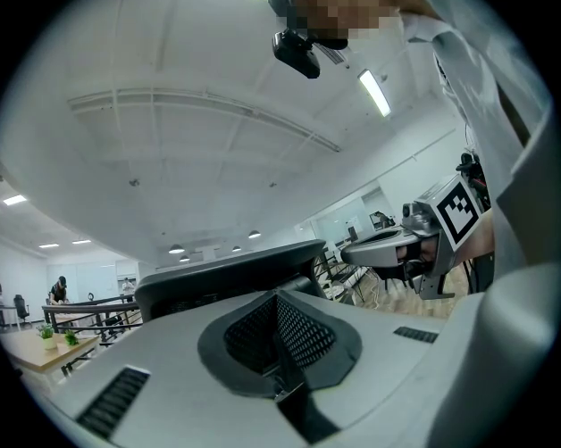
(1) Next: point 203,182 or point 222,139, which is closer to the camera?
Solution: point 222,139
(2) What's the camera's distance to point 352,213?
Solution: 15.5 feet
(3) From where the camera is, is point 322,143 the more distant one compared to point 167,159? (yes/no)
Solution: yes
